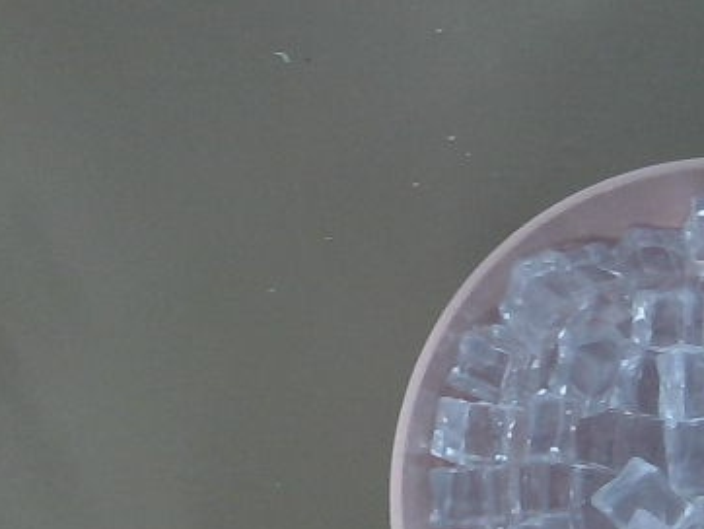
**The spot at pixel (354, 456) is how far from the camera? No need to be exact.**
The depth is 36 cm.

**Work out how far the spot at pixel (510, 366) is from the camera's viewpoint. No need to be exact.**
I'd estimate 29 cm.

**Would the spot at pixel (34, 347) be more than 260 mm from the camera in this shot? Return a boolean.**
true

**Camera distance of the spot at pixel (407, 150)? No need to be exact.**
39 cm from the camera.

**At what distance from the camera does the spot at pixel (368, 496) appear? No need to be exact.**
Looks like 35 cm.

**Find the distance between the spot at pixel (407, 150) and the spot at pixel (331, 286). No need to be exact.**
roughly 7 cm

